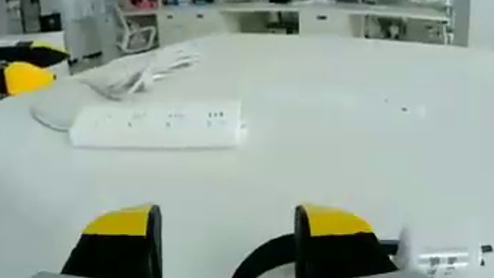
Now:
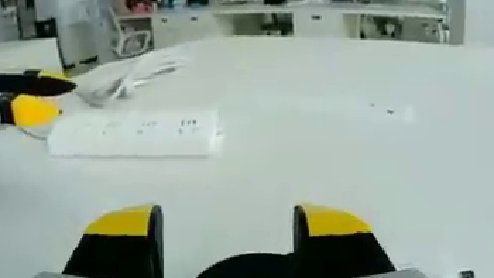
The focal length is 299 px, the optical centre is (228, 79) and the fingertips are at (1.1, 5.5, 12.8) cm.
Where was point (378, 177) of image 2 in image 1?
[395, 169]
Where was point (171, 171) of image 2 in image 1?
[197, 162]
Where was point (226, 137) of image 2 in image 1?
[249, 130]
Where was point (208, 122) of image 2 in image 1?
[233, 114]
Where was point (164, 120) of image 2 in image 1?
[191, 112]
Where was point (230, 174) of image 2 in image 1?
[256, 165]
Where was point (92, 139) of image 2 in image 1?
[116, 130]
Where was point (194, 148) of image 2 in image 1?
[220, 140]
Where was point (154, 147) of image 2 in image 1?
[181, 138]
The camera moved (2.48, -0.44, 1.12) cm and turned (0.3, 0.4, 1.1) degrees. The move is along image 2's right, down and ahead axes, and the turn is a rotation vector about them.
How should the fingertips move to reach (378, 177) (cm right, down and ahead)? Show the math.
In image 1: (395, 169)
Lens distortion: too large to triangulate
Depth ≈ 23.3 cm
Right of the camera ≈ 13.4 cm
Down from the camera ≈ 8.7 cm
Offset = (right, down, depth) − fingertips = (13.4, 8.7, 23.3) − (1.1, 5.5, 12.8) = (12.3, 3.2, 10.5) cm
Between the fingers? no
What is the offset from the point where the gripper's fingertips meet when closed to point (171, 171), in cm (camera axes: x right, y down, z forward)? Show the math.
In image 1: (197, 162)
Lens distortion: too large to triangulate
Depth ≈ 27.8 cm
Right of the camera ≈ -5.6 cm
Down from the camera ≈ 9.0 cm
Offset = (right, down, depth) − fingertips = (-5.6, 9.0, 27.8) − (1.1, 5.5, 12.8) = (-6.7, 3.5, 15.0) cm
Between the fingers? no
